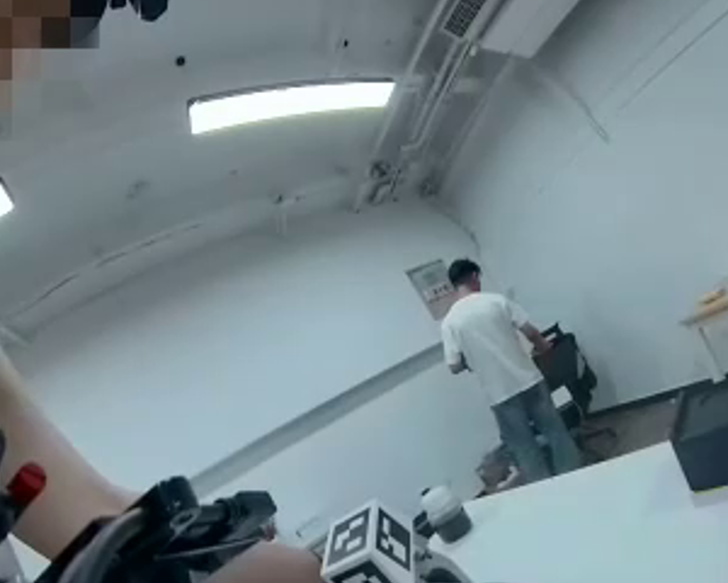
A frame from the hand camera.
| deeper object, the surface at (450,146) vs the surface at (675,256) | surface at (450,146) |
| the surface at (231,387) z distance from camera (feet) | 9 |
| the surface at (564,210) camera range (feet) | 9 |
